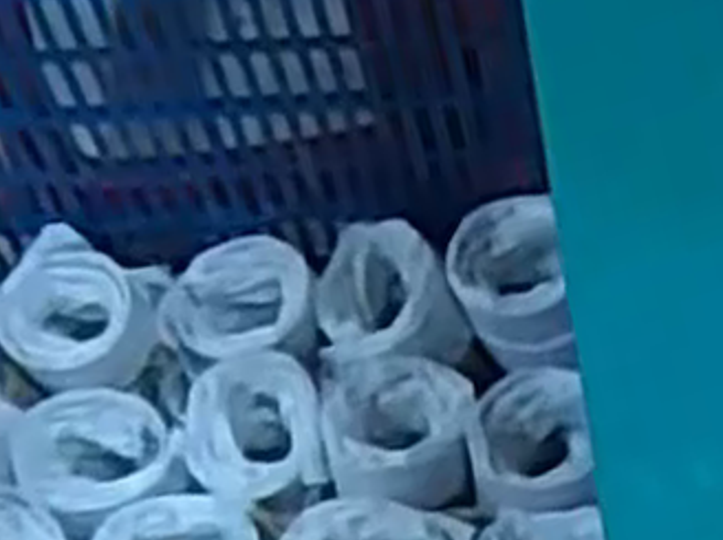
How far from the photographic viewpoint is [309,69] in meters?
1.07

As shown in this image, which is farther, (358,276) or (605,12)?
(358,276)

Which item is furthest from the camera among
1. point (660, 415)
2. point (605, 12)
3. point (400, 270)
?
point (400, 270)

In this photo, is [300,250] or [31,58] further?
[300,250]

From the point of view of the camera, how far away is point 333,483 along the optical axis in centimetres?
110.5

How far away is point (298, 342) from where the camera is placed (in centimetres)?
118.0

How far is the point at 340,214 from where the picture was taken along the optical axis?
120.4 cm

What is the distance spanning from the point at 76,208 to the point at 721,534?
0.88m

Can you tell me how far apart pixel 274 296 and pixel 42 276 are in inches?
6.08

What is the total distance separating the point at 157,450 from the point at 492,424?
0.729 feet

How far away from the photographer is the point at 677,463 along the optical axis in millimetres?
416

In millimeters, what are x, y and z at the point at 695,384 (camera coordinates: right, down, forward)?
(83, 29, 425)

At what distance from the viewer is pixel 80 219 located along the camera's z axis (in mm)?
1230

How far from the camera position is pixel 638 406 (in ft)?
1.40

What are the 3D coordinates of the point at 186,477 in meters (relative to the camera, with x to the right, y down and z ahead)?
(-0.112, 0.133, 1.145)

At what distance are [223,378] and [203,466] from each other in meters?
0.06

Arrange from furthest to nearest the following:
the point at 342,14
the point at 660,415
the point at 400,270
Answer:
1. the point at 400,270
2. the point at 342,14
3. the point at 660,415

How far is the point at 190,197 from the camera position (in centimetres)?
122.1

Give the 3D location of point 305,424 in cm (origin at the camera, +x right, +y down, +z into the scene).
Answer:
(-3.6, 10.2, 116.3)

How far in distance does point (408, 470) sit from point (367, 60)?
259 mm

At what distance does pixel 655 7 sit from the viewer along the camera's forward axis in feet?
1.62

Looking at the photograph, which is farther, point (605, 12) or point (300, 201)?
point (300, 201)

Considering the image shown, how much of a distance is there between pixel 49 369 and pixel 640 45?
0.76m
